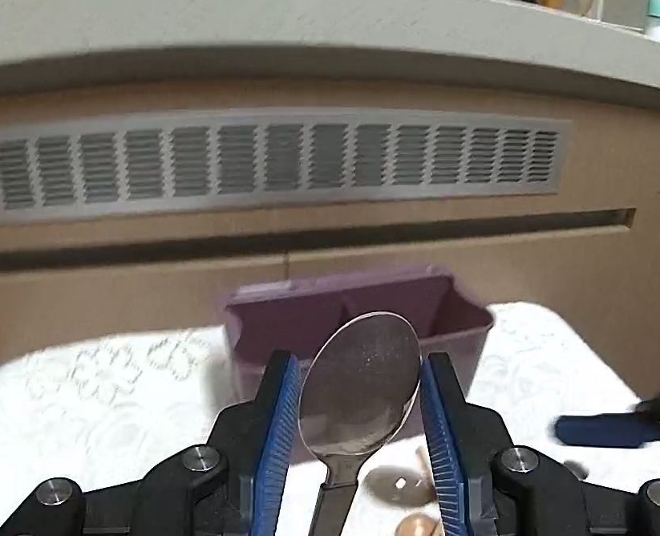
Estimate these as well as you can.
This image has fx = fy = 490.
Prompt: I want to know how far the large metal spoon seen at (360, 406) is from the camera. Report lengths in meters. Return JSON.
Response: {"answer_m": 0.128}

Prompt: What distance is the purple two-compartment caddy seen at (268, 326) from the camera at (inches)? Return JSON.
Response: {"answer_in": 14.3}

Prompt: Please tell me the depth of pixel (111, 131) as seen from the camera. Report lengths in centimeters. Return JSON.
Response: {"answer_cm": 34.3}

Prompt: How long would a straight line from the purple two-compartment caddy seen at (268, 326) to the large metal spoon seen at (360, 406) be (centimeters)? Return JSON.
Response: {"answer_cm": 24.1}

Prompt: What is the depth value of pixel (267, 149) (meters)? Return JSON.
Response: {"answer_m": 0.385}

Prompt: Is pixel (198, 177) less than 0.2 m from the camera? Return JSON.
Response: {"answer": false}

